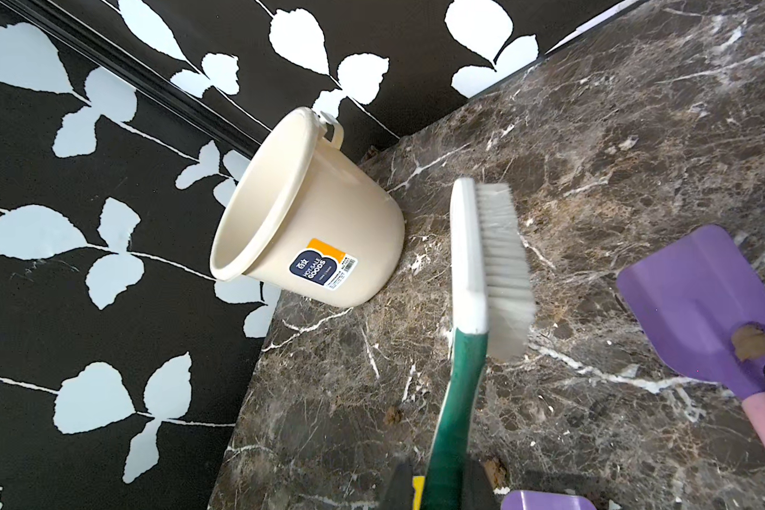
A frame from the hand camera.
[request] Is the tool tip closer to the round cream plastic bucket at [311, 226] or the purple blade at [694, 291]?
[reply] the purple blade
